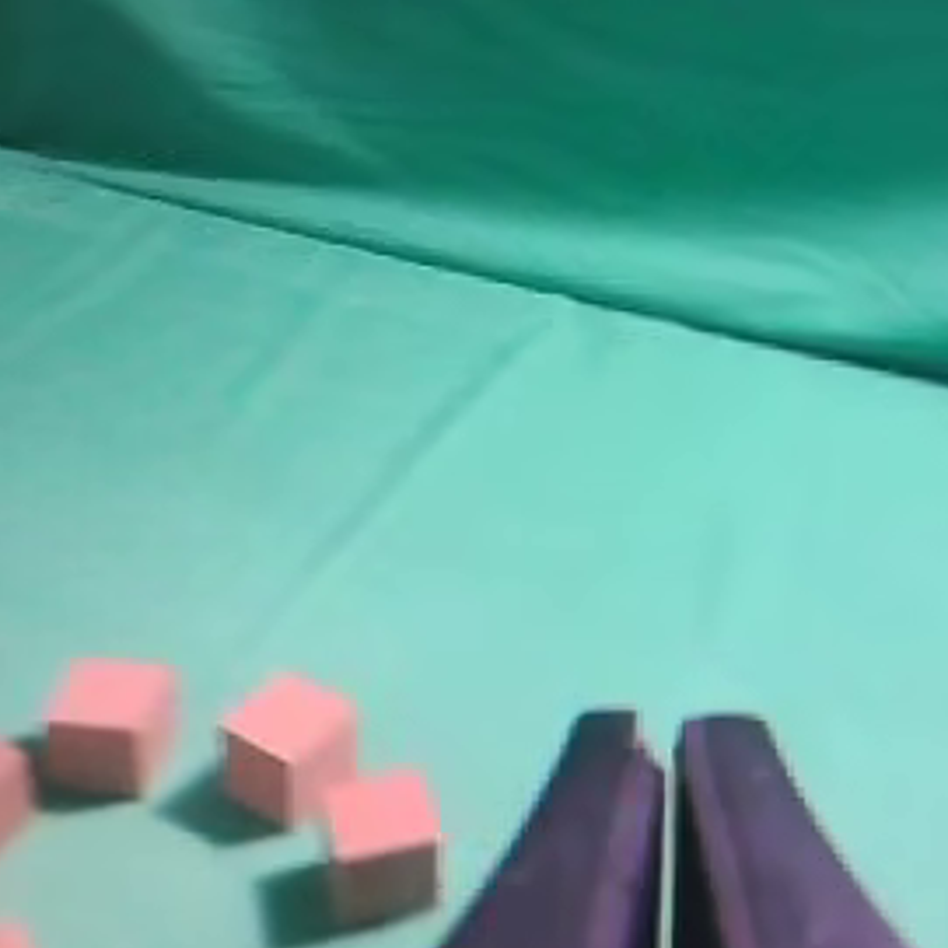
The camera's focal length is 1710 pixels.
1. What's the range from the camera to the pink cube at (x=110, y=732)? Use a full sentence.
The pink cube at (x=110, y=732) is at a depth of 20.4 inches.
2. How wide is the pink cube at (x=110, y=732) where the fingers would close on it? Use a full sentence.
A gripper closing on the pink cube at (x=110, y=732) needs an opening of about 1.5 inches.
